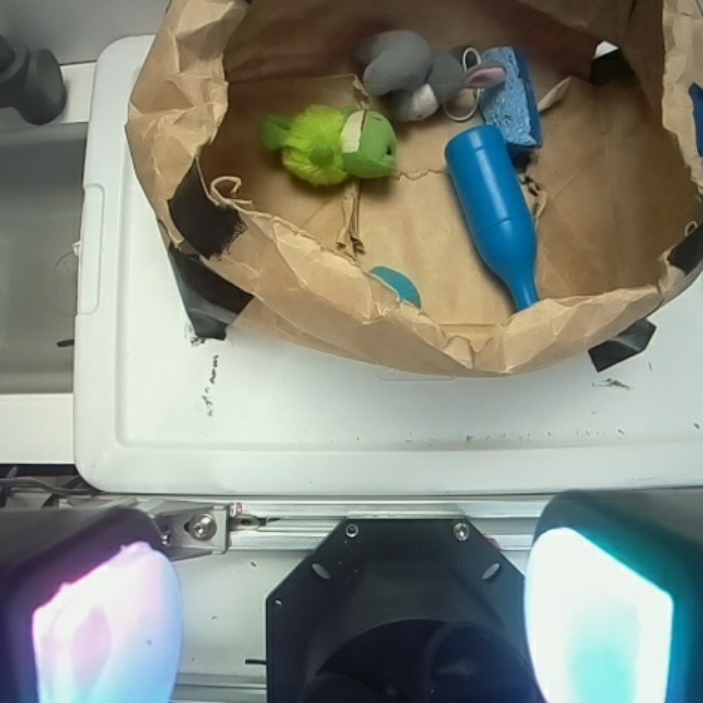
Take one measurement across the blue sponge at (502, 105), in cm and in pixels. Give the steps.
Actual size ≈ 3.1 cm
Opposite edges: (480, 111), (536, 97)
Size in the image = √((536 - 480)² + (111 - 97)²) = 58 px
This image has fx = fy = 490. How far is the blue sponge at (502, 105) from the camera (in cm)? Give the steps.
Distance from the camera = focal length · actual size / size in the image = 490 · 3.1 / 58 = 26.2 cm
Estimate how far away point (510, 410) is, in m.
0.274
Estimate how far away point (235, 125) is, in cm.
29.1
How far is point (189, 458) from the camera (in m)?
0.276
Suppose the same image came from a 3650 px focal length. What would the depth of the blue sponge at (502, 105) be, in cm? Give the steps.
Distance from the camera = focal length · actual size / size in the image = 3650 · 3.1 / 58 = 195.1 cm
